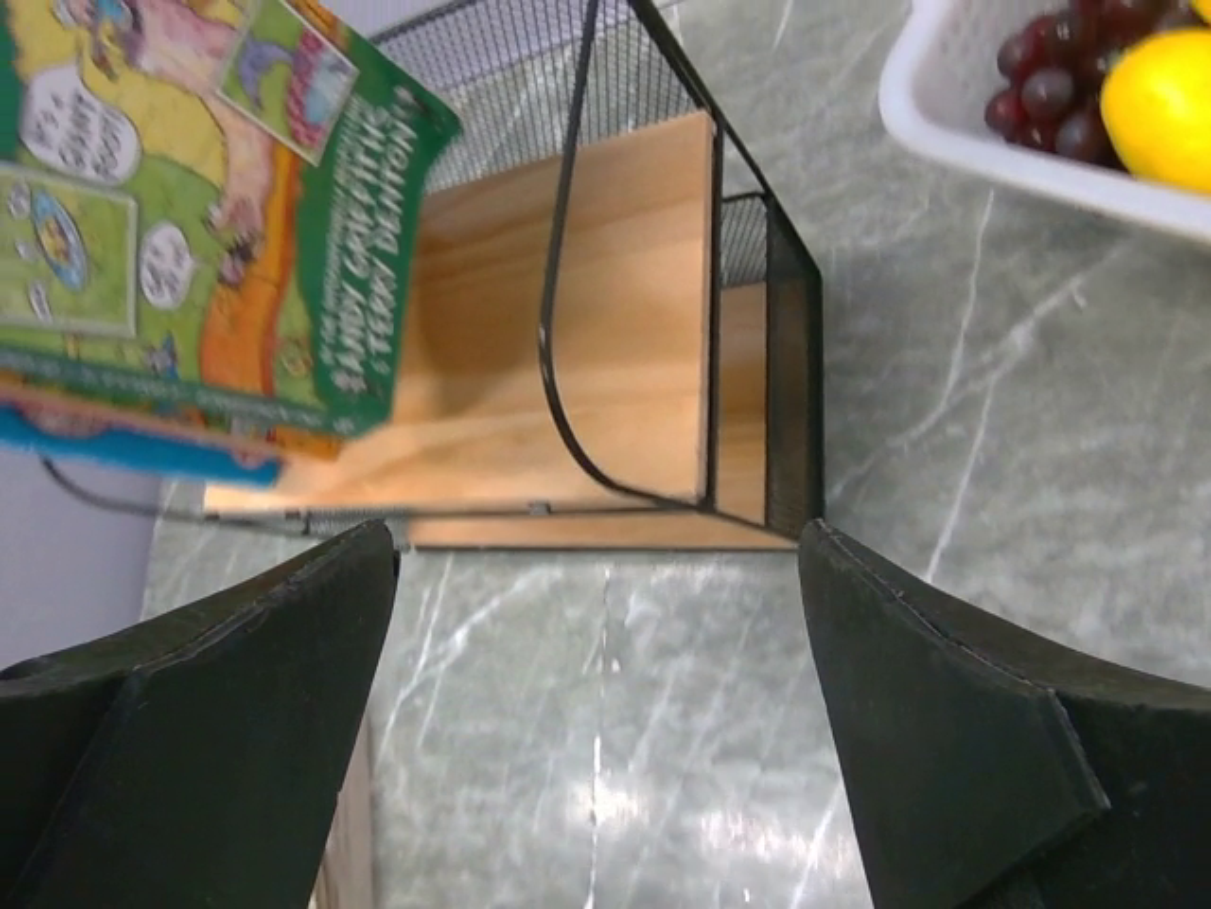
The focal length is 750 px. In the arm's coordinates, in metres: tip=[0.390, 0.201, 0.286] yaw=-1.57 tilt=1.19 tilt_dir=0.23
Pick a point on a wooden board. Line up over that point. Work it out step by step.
Wooden board: pixel (468, 440)
Spot straight below the gripper: (881, 603)
Offset right in the image ~ -0.126 m
Offset up in the image ~ 0.062 m
Image right, in the arm's axes = (cos(yaw), sin(yaw)) = (cos(-1.57), sin(-1.57)) = (0.001, -1.000)
Image up, in the arm's axes = (-sin(yaw), cos(yaw)) = (1.000, 0.001)
Move = offset right * image right + offset up * image up = -0.126 * (0.001, -1.000) + 0.062 * (1.000, 0.001) = (0.062, 0.126) m
New position = tip + move = (0.390, 0.201) + (0.062, 0.126) = (0.452, 0.327) m
Distance to move = sqrt(0.062**2 + 0.126**2) = 0.140 m
Already lined up (within 0.02 m)? 0.140 >= 0.02, so no
